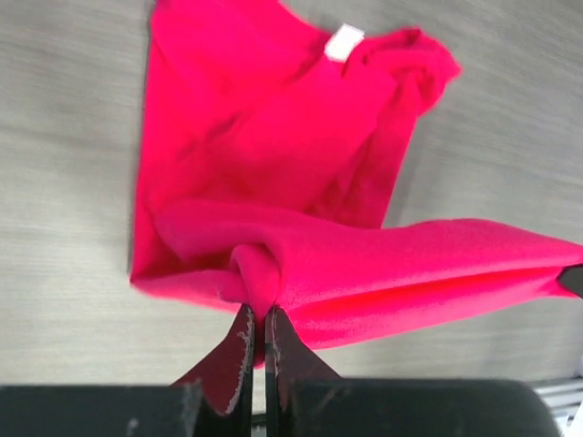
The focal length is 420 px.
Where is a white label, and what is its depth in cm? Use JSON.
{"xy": [347, 38], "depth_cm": 29.8}
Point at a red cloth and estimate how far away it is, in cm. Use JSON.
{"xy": [275, 144], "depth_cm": 31.2}
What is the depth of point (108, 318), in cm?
31.6
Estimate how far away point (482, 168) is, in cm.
42.4
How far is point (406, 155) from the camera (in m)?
0.379
